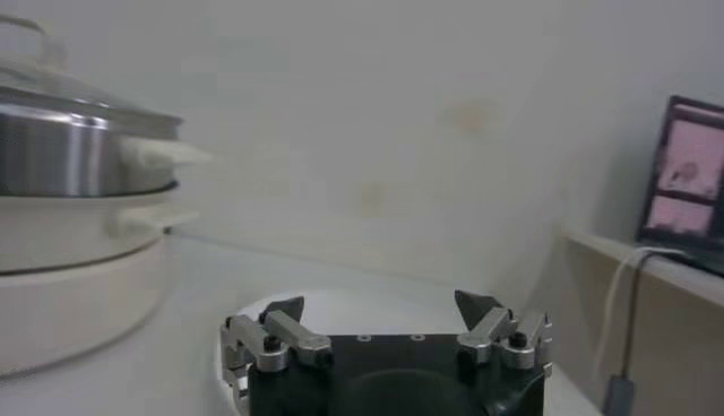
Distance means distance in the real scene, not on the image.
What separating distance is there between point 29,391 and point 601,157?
86.8 cm

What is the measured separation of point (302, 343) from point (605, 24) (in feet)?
2.653

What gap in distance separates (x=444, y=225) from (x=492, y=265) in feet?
0.420

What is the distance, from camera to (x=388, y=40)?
2.168 ft

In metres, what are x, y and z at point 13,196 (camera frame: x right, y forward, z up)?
(-0.245, 0.256, 0.013)

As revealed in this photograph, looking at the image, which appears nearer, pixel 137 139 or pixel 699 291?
pixel 137 139

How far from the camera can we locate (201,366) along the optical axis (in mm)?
354

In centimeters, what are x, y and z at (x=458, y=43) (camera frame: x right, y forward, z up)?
(16.9, 66.7, 30.9)

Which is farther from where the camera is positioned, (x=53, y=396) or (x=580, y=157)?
(x=580, y=157)

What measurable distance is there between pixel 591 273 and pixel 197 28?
873 mm

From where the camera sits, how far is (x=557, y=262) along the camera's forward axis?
0.739m

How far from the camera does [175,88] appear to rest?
0.661 m

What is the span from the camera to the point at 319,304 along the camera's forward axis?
495 millimetres

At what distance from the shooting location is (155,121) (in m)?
0.343

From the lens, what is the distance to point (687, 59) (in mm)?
691

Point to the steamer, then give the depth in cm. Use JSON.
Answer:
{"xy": [67, 227], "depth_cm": 28.9}

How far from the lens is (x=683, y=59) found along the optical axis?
0.691 metres

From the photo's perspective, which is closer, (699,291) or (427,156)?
(699,291)
